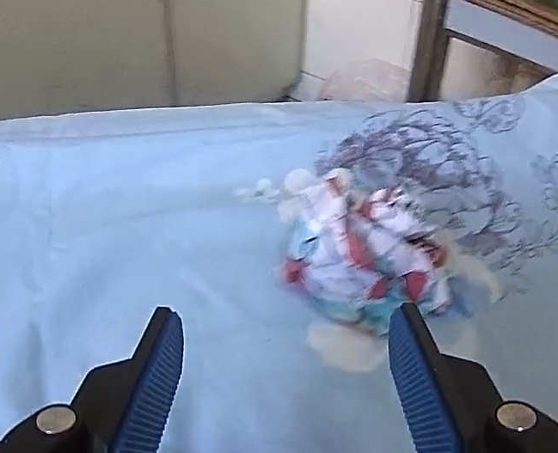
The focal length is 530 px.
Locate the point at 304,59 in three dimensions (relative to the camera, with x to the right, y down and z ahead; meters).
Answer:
(0.059, -0.382, 1.175)

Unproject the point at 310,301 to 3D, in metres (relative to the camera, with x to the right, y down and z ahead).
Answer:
(0.014, 0.034, 0.237)

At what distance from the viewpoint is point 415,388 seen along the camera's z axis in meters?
0.101

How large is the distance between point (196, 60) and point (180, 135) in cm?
66.0

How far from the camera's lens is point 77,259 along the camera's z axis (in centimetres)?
24.5

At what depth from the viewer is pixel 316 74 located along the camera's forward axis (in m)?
1.174

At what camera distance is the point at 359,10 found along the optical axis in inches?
39.79

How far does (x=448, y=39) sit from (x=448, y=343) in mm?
390

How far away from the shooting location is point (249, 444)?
18.6 centimetres

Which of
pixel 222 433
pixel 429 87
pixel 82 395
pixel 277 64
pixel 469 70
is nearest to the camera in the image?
pixel 82 395

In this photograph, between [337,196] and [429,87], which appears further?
[429,87]

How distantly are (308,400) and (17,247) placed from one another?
0.161 meters

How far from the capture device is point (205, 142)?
0.299m

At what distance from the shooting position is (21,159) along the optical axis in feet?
0.917

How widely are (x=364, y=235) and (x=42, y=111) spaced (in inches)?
25.58

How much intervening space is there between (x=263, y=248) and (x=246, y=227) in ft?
0.055

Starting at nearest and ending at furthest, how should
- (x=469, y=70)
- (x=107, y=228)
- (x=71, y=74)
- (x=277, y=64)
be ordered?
1. (x=107, y=228)
2. (x=71, y=74)
3. (x=469, y=70)
4. (x=277, y=64)

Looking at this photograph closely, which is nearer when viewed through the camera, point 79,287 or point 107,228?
point 79,287

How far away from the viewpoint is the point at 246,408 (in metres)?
0.197

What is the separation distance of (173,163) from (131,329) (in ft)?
0.349

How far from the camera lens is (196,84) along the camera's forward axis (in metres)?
0.941

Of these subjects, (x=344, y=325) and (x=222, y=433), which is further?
(x=344, y=325)

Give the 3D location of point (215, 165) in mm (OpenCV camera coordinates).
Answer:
(-35, -34, 293)
